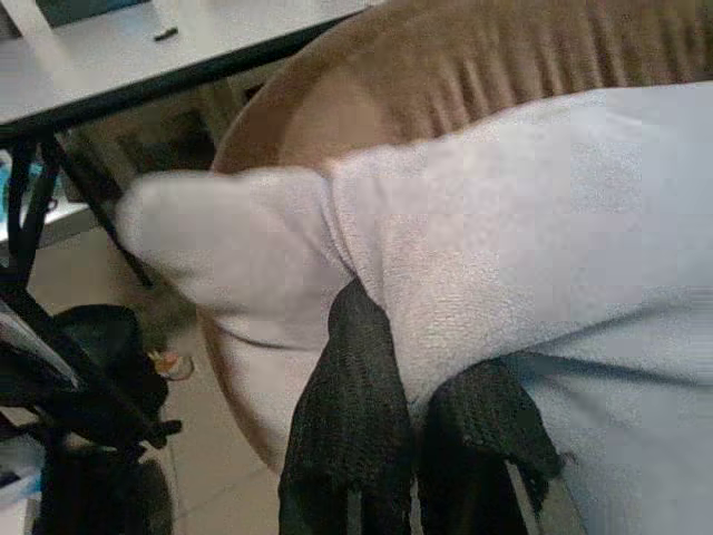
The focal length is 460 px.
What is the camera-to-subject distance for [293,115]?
1.492 feet

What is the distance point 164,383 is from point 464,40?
966 millimetres

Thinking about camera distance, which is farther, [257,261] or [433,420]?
[257,261]

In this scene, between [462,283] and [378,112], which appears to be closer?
[462,283]

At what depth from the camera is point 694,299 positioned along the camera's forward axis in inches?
3.13

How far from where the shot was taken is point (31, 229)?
757 mm

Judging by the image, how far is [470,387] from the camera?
6.3cm

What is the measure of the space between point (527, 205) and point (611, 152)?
1.08 inches

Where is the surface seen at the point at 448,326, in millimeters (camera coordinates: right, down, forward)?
(12, 8, 65)

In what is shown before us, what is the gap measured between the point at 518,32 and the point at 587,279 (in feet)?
1.857

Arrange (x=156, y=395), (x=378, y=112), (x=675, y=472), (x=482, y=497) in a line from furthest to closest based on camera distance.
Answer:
(x=156, y=395) → (x=378, y=112) → (x=675, y=472) → (x=482, y=497)

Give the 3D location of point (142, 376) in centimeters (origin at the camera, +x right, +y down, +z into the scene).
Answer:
(-49.4, 24.0, 101.1)

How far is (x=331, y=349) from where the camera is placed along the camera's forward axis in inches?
2.70

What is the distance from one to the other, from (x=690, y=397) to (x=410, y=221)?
0.061 metres

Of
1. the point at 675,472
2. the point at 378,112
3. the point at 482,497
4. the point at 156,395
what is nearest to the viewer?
the point at 482,497

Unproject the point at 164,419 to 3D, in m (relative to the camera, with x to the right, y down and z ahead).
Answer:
(-0.449, 0.341, 1.023)

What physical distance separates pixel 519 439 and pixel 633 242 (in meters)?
0.041

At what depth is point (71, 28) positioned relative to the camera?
0.828m

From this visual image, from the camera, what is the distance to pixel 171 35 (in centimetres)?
65.1

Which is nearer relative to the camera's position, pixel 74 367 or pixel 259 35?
pixel 259 35

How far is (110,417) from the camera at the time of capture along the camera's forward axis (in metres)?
0.899

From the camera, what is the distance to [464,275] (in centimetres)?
6.8
